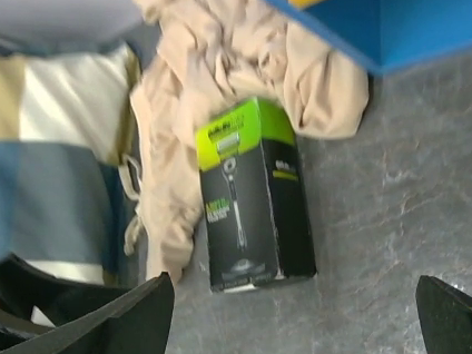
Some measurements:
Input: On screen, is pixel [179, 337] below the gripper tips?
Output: yes
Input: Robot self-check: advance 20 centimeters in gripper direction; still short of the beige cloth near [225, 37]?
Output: yes
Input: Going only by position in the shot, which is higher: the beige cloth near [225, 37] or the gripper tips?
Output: the beige cloth near [225, 37]
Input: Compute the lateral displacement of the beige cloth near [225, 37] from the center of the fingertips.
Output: 3.2 inches to the left
